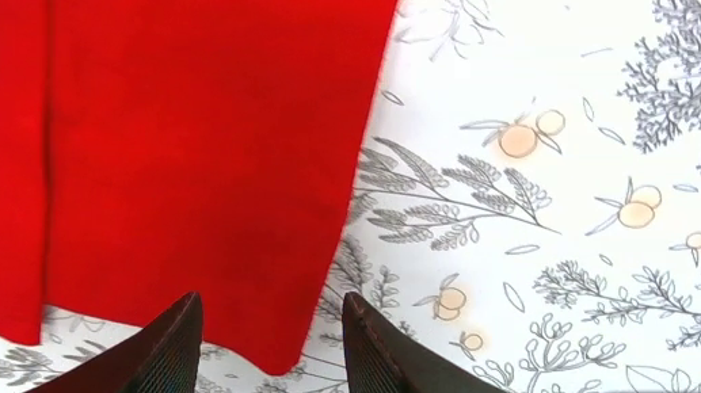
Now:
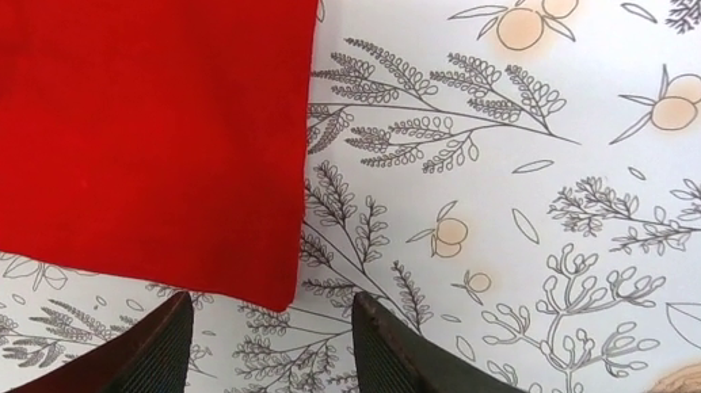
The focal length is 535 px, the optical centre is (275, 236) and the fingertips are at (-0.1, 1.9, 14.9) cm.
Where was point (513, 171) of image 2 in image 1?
[506, 252]
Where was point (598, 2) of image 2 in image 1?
[580, 124]
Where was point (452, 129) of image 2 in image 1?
[458, 216]
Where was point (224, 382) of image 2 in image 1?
out of view
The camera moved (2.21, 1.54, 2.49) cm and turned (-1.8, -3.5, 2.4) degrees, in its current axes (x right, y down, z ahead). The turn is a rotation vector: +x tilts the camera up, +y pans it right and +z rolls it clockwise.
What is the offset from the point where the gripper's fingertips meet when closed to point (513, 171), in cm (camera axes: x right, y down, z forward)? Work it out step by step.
Same point in image 1: (506, 252)
Lens distortion: small
Corrected for the turn = (506, 252) rotated by (1.8, 3.5, -2.4) degrees = (546, 225)
Disparity in y = 225 - 171 = 54 px
Pixels from centre = 225 - 236 = -11 px
Depth = (focal length * move down - pixels from centre * move ahead) / disparity = (535 * 1.54 - (-11) * 2.49) / 54 = (823.9 - (-27.39)) / 54 = 851.29 / 54 = 15.8 cm
Right of the camera = (x - centre x) * depth / focal length = (513 - 275) * 15.8 / 535 = 7.0 cm
Down from the camera = (y - centre y) * depth / focal length = (171 - 236) * 15.8 / 535 = -1.9 cm
From the fingertips = (right, down, depth) - fingertips = (7.0, -1.9, 15.8) - (-0.1, 1.9, 14.9) = (7.1, -3.8, 0.9) cm
Between the fingers? no
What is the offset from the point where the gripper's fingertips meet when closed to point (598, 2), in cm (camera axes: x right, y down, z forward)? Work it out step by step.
Same point in image 1: (580, 124)
Lens distortion: small
Corrected for the turn = (580, 124) rotated by (1.8, 3.5, -2.4) degrees = (622, 88)
Disparity in y = 88 - 2 = 86 px
Pixels from centre = 88 - 236 = -148 px
Depth = (focal length * move down - pixels from centre * move ahead) / disparity = (535 * 1.54 - (-148) * 2.49) / 86 = (823.9 - (-368.52)) / 86 = 1192.42 / 86 = 13.9 cm
Right of the camera ≈ 8.6 cm
Down from the camera ≈ -6.1 cm
From the fingertips = (right, down, depth) - fingertips = (8.6, -6.1, 13.9) - (-0.1, 1.9, 14.9) = (8.7, -8.0, -1.0) cm
Between the fingers? no
